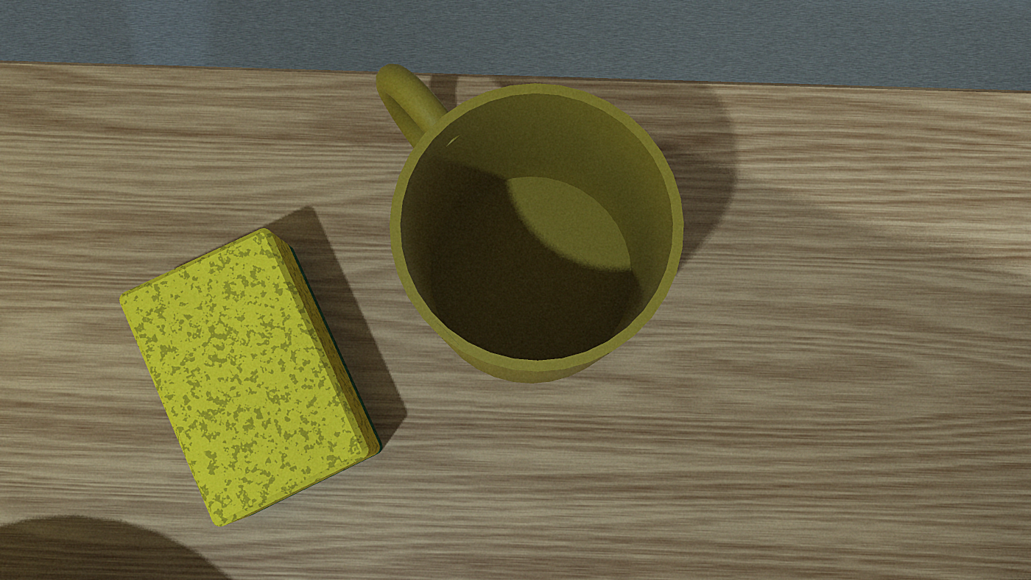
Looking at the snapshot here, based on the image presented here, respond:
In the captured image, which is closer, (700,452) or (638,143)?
(638,143)

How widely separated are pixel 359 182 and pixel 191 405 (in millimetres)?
105

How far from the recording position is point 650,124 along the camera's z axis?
0.344 metres

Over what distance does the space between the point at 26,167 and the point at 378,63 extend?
0.687 m

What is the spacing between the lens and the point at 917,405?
0.329 meters

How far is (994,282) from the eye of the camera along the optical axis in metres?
0.335

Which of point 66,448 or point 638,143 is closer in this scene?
point 638,143

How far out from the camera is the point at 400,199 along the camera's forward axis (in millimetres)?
245

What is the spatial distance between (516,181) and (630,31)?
0.722m

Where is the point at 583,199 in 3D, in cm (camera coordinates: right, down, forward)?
(2.6, -3.5, 33.6)

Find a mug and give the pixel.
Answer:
[530, 224]

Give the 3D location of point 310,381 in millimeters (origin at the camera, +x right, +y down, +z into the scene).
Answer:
(-69, 31, 295)

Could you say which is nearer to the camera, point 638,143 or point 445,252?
point 638,143

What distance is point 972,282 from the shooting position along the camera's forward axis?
1.100 feet

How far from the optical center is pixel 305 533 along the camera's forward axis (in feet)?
1.057

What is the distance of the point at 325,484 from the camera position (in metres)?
0.325

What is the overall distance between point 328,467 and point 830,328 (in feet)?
0.630

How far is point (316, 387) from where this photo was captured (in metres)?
0.295
